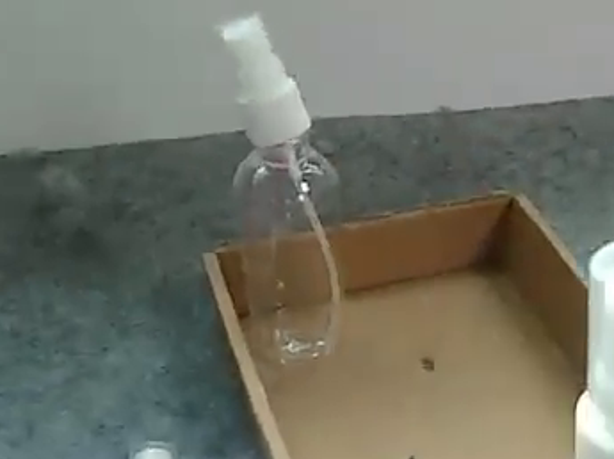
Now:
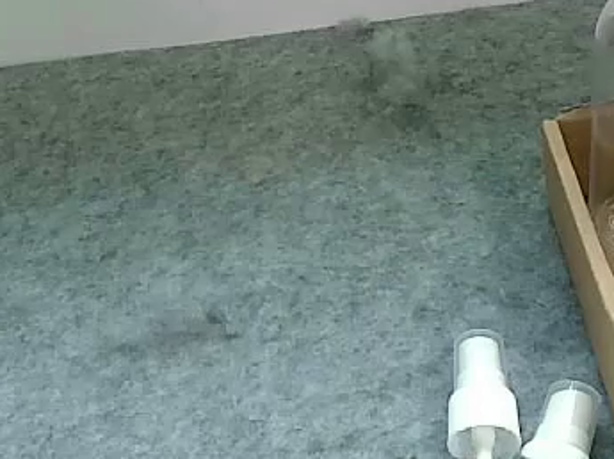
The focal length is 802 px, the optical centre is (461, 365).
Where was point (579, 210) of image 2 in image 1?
[233, 331]
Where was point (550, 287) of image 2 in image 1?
[223, 395]
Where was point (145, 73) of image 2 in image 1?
out of view
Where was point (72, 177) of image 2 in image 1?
out of view
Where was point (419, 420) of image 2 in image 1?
out of view
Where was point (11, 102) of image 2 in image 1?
out of view
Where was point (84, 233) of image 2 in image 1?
out of view
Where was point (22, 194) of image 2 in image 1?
out of view
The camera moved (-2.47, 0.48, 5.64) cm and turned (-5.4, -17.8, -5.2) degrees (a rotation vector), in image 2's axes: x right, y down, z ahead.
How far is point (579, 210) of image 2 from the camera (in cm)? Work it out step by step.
Same point in image 1: (233, 331)
Lens distortion: small
Without the rotation = (233, 331) rotated by (5.4, 17.8, 5.2) degrees = (494, 248)
Disparity in x = 494 − 579 = -85 px
Pixels from centre = 494 − 461 = 33 px
Depth = (focal length × move right − pixels from centre × move ahead) ÷ disparity = (802 × (-2.47) − 33 × 5.64) ÷ (-85) = (-1980.94 − 186.12) ÷ (-85) = -2167.06 ÷ (-85) = 25.5 cm
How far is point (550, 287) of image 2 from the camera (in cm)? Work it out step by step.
Same point in image 1: (223, 395)
Lens distortion: small
Without the rotation = (223, 395) rotated by (5.4, 17.8, 5.2) degrees = (480, 309)
Disparity in x = 480 − 550 = -70 px
Pixels from centre = 480 − 461 = 19 px
Depth = (focal length × move right − pixels from centre × move ahead) ÷ disparity = (802 × (-2.47) − 19 × 5.64) ÷ (-70) = (-1980.94 − 107.16) ÷ (-70) = -2088.1 ÷ (-70) = 29.8 cm
